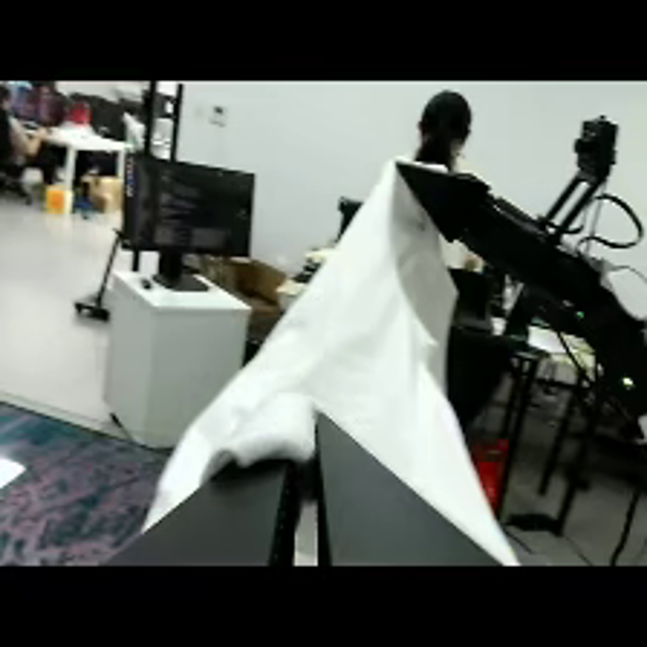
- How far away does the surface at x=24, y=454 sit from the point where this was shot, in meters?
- Approximately 1.253 meters.
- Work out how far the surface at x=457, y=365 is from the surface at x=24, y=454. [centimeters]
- Approximately 108.4 centimeters.
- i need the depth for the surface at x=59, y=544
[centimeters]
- 13.0 centimeters from the camera.
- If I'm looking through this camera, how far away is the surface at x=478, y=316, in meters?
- Looks like 1.928 meters.
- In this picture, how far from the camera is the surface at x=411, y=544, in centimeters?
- The depth is 10.7 centimeters.
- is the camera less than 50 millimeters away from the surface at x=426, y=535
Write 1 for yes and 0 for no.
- 0
